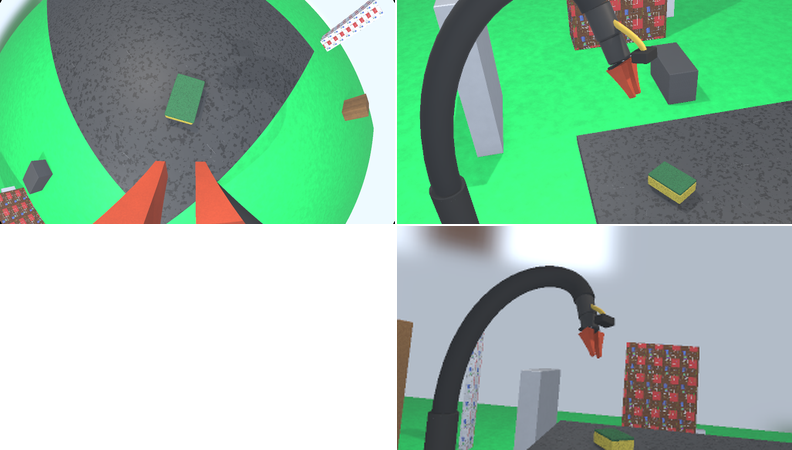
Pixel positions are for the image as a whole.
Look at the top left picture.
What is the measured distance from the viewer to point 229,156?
1.061ft

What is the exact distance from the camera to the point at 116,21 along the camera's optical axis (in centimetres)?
34.4

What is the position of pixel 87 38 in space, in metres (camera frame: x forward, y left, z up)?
(0.317, 0.367, 0.243)

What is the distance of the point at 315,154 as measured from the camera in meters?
1.223

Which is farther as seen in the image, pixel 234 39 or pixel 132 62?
pixel 234 39

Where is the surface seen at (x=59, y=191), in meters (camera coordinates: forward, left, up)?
(0.730, 1.345, -0.772)

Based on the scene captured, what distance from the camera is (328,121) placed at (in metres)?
1.358

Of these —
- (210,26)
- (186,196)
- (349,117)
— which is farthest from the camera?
(349,117)

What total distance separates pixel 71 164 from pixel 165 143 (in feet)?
4.034

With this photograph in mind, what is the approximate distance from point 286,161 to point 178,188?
4.281ft

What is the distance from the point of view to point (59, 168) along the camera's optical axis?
78.2cm

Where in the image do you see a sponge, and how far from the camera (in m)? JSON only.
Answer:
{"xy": [184, 99], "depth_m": 0.296}

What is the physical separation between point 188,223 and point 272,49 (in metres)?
1.293

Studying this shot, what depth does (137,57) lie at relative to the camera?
332 mm

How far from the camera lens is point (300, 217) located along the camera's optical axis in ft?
3.445

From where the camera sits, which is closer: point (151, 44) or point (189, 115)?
point (189, 115)

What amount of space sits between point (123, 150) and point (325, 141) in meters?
2.149

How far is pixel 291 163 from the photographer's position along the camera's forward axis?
1145 millimetres
